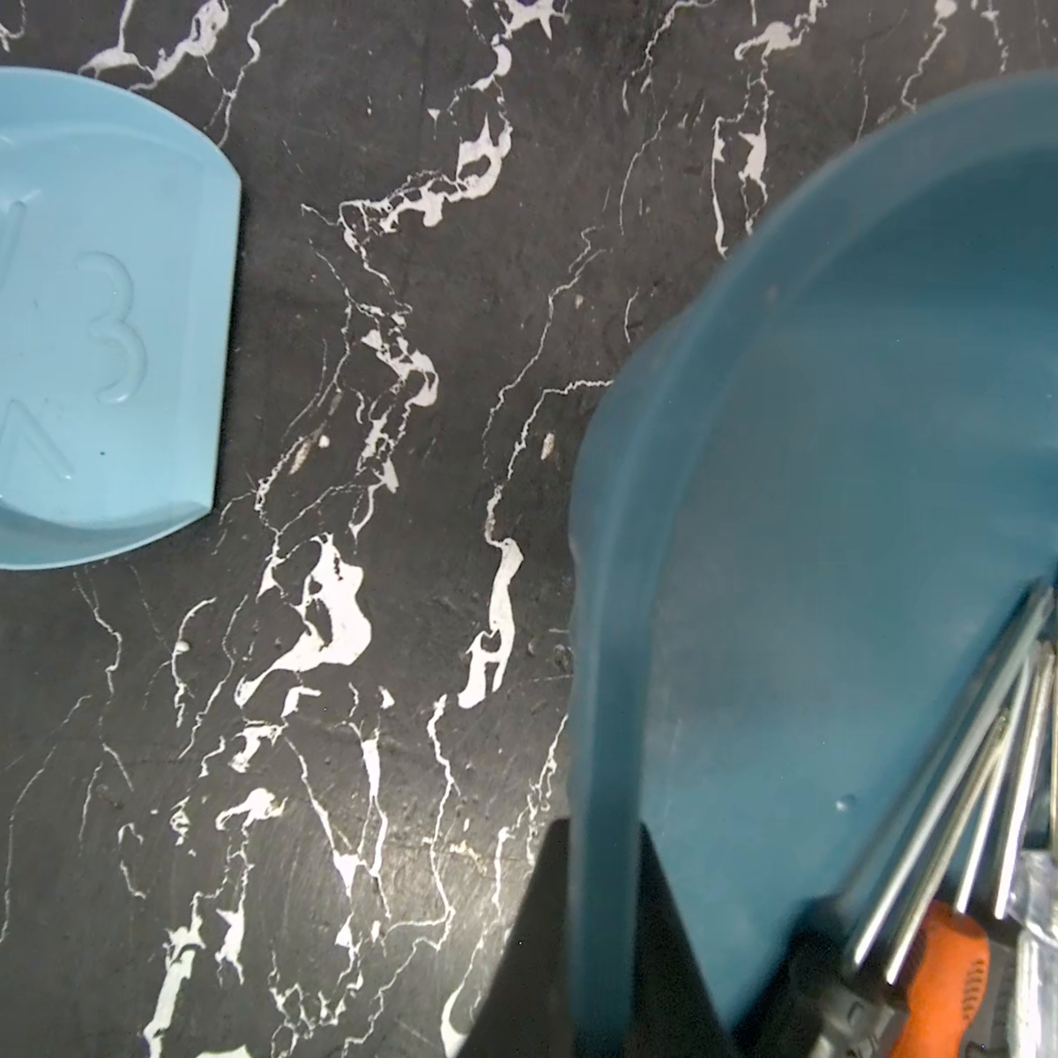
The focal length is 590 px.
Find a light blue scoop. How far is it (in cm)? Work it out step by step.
Position in the image: (4, 320)
Opposite edges: (7, 68), (7, 569)
Size in the image = 569 - 68 = 501 px
Actual size ~ 15.2 cm
Distance = focal length * actual size / size in the image = 590 * 15.2 / 501 = 17.9 cm
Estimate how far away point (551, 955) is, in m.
0.07
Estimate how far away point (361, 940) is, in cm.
18.9
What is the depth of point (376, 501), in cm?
19.6
